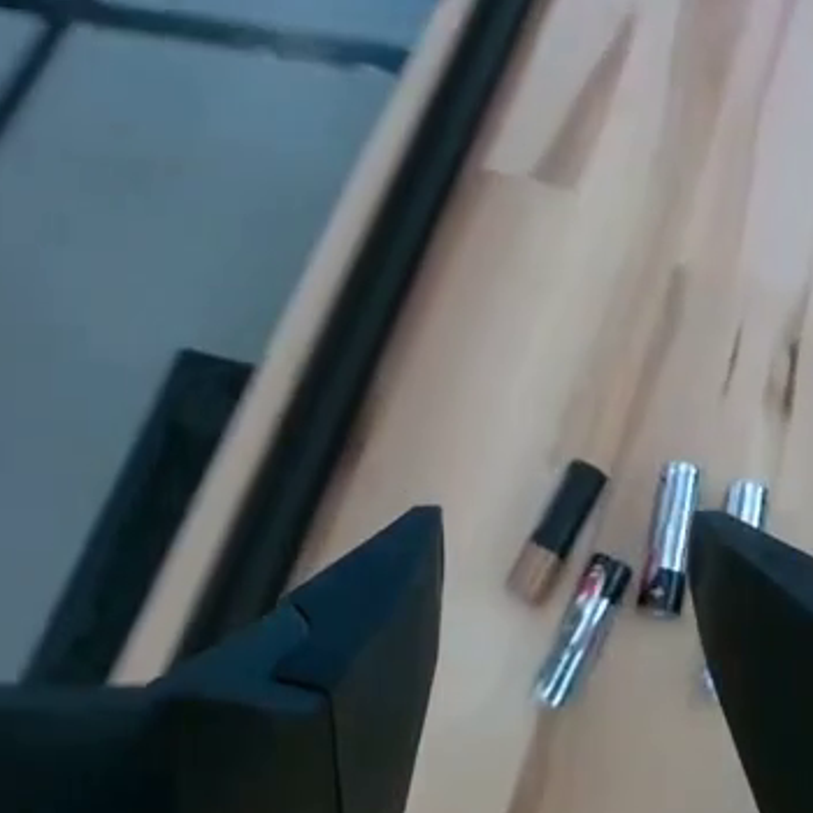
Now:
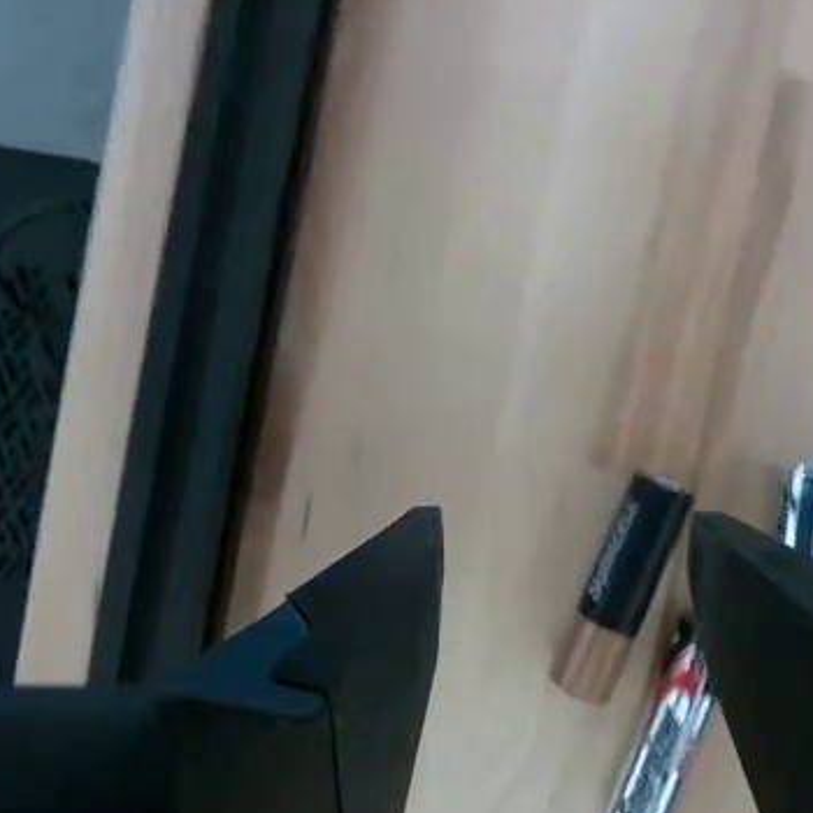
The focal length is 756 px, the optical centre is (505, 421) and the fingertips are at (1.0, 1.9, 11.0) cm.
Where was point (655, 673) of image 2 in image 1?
[576, 589]
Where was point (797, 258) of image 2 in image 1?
[682, 355]
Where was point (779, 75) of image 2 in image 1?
[674, 265]
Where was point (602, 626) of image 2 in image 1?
[542, 547]
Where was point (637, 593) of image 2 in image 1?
[567, 527]
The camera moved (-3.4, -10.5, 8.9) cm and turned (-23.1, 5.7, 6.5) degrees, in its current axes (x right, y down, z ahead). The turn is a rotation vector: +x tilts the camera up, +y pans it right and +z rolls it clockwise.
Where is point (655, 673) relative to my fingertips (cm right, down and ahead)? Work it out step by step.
In image 1: (576, 589)
Lens distortion: small
Corrected for the turn = (576, 589) rotated by (23.1, -5.7, -6.5) degrees = (500, 275)
Disparity in y = 275 - 673 = -398 px
Pixels from centre = 275 - 421 = -146 px
Depth = (focal length * move down - pixels from centre * move ahead) / disparity = (756 * (-10.5) - (-146) * 8.9) / (-398) = (-7938 - (-1299.4)) / (-398) = -6638.6 / (-398) = 16.7 cm
Right of the camera = (x - centre x) * depth / focal length = (655 - 505) * 16.7 / 756 = 3.3 cm
Down from the camera = (y - centre y) * depth / focal length = (673 - 421) * 16.7 / 756 = 5.6 cm
From the fingertips = (right, down, depth) - fingertips = (3.3, 5.6, 16.7) - (1.0, 1.9, 11.0) = (2.3, 3.7, 5.7) cm
Between the fingers? no
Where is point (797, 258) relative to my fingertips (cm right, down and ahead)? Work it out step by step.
In image 1: (682, 355)
Lens distortion: small
Corrected for the turn = (682, 355) rotated by (23.1, -5.7, -6.5) degrees = (593, 4)
Disparity in y = 4 - 258 = -254 px
Pixels from centre = 4 - 421 = -417 px
Depth = (focal length * move down - pixels from centre * move ahead) / disparity = (756 * (-10.5) - (-417) * 8.9) / (-254) = (-7938 - (-3711.3)) / (-254) = -4226.7 / (-254) = 16.6 cm
Right of the camera = (x - centre x) * depth / focal length = (797 - 505) * 16.6 / 756 = 6.4 cm
Down from the camera = (y - centre y) * depth / focal length = (258 - 421) * 16.6 / 756 = -3.6 cm
From the fingertips = (right, down, depth) - fingertips = (6.4, -3.6, 16.6) - (1.0, 1.9, 11.0) = (5.4, -5.5, 5.6) cm
Between the fingers? no
